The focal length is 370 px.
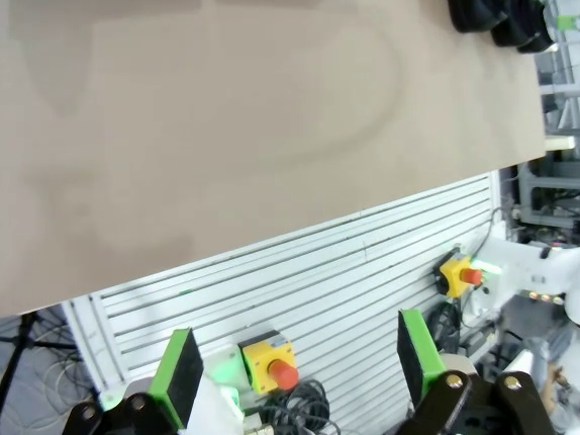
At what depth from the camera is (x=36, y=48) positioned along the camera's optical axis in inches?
11.05

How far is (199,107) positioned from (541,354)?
2534mm

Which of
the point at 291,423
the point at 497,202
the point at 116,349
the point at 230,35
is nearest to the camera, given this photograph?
the point at 230,35

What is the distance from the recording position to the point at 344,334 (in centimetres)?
69.8

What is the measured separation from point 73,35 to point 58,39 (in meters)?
0.017

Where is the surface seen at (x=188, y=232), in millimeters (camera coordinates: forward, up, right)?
(386, -16, -110)

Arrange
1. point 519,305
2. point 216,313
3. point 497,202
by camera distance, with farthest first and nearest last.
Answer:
point 519,305 > point 497,202 > point 216,313

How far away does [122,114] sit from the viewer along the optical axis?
338 millimetres

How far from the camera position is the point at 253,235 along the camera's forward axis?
42.5cm

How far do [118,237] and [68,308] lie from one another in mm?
200

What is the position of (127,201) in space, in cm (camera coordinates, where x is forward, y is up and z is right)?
(35.0, 1.6, -16.6)

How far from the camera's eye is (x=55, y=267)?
316 millimetres

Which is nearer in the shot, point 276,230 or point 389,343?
point 276,230

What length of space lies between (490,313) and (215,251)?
93.4 cm

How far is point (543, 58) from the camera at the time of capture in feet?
9.048

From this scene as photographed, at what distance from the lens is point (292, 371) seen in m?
0.524

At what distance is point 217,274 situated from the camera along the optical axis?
55.6 cm

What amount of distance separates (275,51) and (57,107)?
0.846ft

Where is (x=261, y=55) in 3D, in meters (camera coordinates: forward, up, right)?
(0.407, 0.193, -0.034)

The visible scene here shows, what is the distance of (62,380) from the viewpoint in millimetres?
1064

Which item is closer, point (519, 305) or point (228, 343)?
point (228, 343)

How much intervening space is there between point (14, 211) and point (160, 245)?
6.34 inches
